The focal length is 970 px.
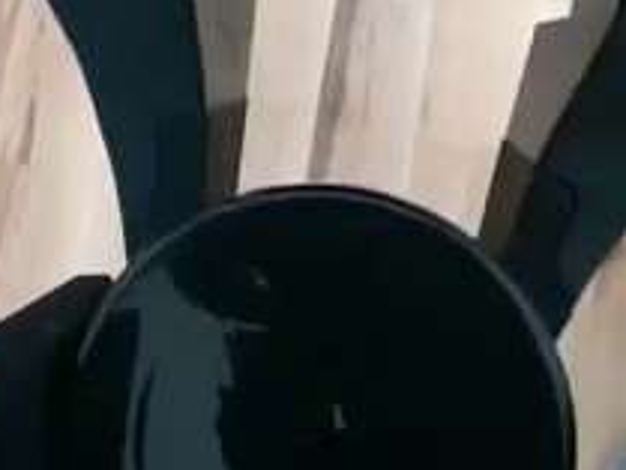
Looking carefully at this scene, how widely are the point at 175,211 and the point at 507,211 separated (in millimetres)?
45

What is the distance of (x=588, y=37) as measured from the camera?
0.389 ft

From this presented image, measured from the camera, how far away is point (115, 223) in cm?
40.5

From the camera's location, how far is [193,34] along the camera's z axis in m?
0.12

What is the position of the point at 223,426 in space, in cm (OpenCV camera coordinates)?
(-0.8, 1.7, 9.0)

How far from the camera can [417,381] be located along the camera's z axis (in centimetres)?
9.0

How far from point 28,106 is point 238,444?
1.125 ft

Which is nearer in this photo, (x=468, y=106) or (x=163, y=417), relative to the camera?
(x=163, y=417)

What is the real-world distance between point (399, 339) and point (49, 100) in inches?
13.55

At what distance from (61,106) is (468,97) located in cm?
17.6

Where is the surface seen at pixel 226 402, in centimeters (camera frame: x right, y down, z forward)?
(-0.8, 1.5, 9.0)

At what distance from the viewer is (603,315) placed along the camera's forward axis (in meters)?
0.42

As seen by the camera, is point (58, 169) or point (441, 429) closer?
point (441, 429)

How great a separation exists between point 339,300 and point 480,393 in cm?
1.5

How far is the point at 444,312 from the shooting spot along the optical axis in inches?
3.56

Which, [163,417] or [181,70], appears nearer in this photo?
[163,417]

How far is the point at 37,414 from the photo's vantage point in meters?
0.08

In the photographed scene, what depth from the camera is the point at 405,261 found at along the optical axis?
90 mm

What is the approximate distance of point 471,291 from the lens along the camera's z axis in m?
0.09

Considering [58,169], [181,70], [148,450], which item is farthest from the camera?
[58,169]

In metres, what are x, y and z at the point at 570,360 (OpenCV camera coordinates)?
(0.109, 0.053, 0.420)

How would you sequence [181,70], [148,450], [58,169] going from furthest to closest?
[58,169], [181,70], [148,450]

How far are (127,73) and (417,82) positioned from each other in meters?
0.31
